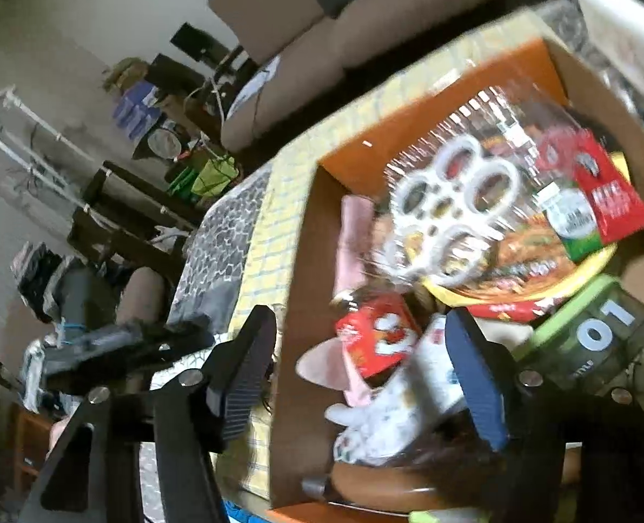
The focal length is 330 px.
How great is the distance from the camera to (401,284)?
0.211 metres

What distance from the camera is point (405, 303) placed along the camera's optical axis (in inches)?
8.09

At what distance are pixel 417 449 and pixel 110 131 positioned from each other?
2.305 m

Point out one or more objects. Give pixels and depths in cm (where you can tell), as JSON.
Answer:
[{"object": "white appliance", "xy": [640, 56]}, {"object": "pink plush", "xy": [354, 235], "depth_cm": 26.6}, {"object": "orange cardboard box", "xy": [305, 289], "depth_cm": 25.5}, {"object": "white plastic ring holder", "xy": [451, 207]}, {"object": "beige sofa", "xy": [359, 2], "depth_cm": 87.6}, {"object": "red snack packet", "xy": [383, 337], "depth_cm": 18.9}]

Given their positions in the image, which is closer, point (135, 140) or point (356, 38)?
point (356, 38)

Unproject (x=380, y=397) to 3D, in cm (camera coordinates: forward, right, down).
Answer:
(17.9, 3.2, 7.9)

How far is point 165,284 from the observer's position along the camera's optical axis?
3.850 ft

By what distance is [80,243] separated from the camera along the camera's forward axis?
142.3cm

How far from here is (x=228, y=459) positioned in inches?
13.77

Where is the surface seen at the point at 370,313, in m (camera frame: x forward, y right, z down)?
(0.195, 0.028, 0.031)

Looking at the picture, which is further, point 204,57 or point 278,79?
point 204,57

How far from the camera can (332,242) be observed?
0.290 metres

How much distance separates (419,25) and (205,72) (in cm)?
144.8

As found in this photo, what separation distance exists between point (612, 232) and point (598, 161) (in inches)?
1.84

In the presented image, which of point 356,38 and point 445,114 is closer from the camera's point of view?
point 445,114

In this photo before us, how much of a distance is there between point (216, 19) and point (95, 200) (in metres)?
1.146

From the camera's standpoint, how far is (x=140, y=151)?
1.825 meters

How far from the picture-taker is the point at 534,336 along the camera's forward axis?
0.134 meters
